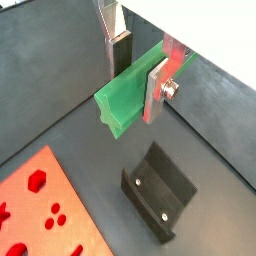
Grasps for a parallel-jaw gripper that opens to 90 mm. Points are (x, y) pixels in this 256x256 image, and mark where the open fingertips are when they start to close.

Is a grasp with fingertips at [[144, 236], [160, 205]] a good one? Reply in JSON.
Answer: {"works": true}

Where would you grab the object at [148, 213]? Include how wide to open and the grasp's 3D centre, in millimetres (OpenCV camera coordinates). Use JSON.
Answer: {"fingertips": [[137, 216], [147, 202]], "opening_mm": 29, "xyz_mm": [35, 117, 303]}

